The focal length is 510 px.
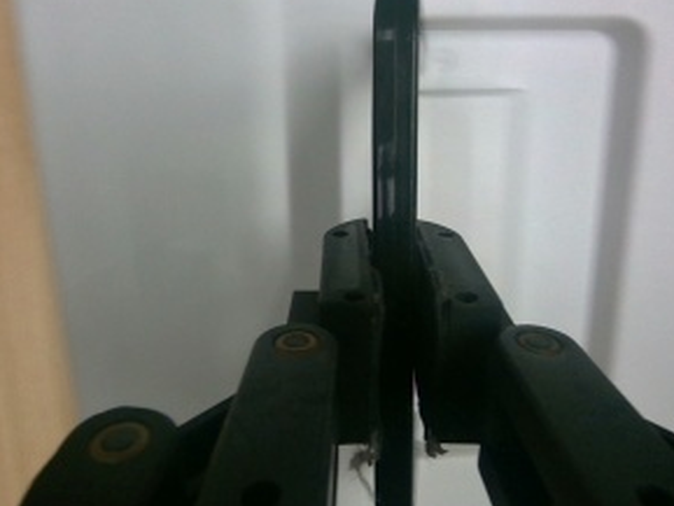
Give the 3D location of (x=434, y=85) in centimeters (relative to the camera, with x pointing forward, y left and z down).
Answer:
(24.6, -4.8, -8.2)

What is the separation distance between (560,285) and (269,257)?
0.158m

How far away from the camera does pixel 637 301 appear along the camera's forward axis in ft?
0.911

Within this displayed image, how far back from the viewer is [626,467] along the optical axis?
0.051 m

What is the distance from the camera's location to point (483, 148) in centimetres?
25.5

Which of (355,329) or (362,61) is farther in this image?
(362,61)

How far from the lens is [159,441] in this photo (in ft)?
0.192

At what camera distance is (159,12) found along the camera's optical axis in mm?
238

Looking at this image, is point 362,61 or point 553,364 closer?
point 553,364

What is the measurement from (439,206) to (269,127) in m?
0.095

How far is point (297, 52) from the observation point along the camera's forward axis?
242mm

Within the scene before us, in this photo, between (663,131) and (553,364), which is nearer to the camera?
(553,364)

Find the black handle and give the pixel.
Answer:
(395,120)

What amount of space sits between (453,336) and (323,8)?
0.206 m

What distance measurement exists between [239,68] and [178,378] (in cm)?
17.2

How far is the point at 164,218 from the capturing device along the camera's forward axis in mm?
263

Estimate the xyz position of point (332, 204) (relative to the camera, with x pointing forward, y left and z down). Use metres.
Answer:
(0.260, 0.002, -0.025)

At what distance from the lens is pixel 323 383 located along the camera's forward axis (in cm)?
6.6
